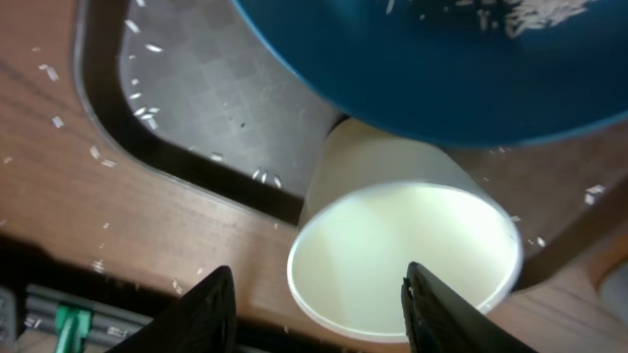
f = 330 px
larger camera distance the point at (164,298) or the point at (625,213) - The point at (164,298)
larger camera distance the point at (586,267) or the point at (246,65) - The point at (586,267)
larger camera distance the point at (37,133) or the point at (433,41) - The point at (37,133)
